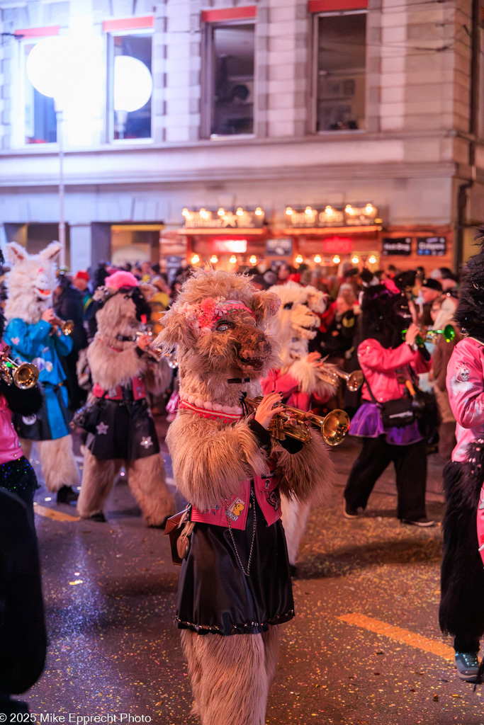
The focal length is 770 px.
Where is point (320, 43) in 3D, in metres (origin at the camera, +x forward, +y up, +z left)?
(18.14, 7.52, -1.85)

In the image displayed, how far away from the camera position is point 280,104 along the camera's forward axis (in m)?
18.3

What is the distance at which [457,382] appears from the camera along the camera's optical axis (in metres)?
3.56

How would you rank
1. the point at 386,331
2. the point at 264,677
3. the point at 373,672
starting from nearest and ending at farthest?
the point at 264,677 < the point at 373,672 < the point at 386,331

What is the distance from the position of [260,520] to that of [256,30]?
56.3 ft

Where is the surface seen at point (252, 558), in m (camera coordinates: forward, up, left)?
(3.18, -0.81, -0.04)

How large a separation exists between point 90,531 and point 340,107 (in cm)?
1458

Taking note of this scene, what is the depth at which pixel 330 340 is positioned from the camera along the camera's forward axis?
404 inches

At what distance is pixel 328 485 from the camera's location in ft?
11.2

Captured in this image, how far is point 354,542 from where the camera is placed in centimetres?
612

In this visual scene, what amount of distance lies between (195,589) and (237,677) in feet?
1.22

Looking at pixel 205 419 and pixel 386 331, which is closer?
pixel 205 419

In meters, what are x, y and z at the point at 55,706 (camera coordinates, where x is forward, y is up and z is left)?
(3.66, -1.63, 0.88)

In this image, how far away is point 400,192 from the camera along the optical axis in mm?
17500

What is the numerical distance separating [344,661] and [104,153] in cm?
1790

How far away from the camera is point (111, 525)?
6.54m

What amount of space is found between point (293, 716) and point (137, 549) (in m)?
2.57

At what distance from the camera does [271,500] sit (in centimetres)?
331

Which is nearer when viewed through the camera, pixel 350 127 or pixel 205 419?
pixel 205 419

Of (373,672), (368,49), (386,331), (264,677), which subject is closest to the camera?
(264,677)

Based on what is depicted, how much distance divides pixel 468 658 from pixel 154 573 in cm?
239

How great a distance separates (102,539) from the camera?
20.2ft
